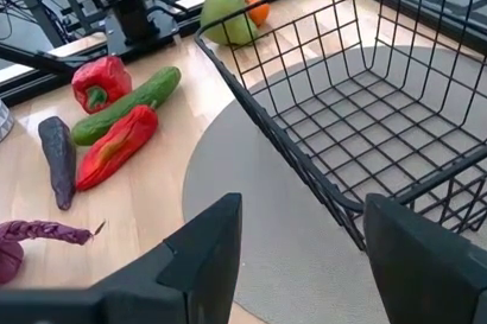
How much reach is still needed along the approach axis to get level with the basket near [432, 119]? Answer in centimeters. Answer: Looks like 26.8 cm.
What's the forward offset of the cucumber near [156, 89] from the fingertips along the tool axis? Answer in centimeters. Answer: I'd say 40.0 cm.
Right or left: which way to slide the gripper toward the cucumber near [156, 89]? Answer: Looks like left.
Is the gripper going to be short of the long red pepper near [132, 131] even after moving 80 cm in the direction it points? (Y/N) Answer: N.
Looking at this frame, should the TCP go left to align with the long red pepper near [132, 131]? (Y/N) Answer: Y.
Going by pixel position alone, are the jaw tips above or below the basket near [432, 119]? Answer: The jaw tips appear below the basket near [432, 119] in the image.
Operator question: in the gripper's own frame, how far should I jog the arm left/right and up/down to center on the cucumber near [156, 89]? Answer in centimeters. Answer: It's 16.6 cm left and 4.7 cm down.
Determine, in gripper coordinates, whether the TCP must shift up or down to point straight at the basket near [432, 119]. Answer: It's down in the gripper's frame.
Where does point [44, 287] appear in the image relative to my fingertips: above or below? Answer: In the image, point [44, 287] is below the fingertips.
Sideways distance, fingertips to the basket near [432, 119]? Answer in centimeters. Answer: Approximately 14.6 cm right.
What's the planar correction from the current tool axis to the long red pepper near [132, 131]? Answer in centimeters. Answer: Shift 17.7 cm left and 8.1 cm down.
